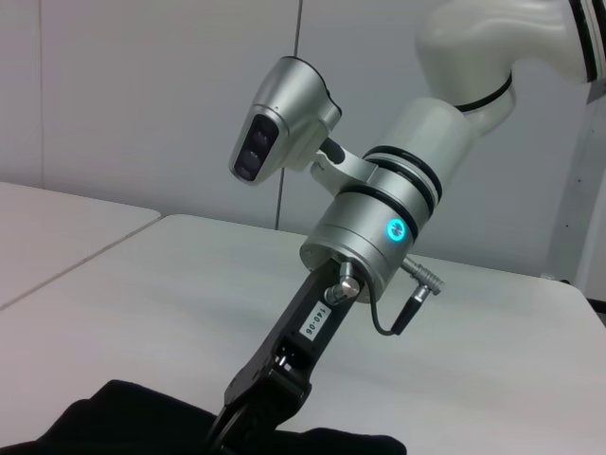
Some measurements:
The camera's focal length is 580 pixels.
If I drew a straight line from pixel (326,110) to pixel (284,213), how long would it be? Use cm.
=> 47.1cm
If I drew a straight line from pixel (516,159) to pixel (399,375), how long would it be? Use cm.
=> 40.7cm
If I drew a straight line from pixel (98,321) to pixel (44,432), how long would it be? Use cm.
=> 15.7cm
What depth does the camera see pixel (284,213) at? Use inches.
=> 33.9in
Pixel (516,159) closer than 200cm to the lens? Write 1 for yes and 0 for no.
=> 1
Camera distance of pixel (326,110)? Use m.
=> 0.395m
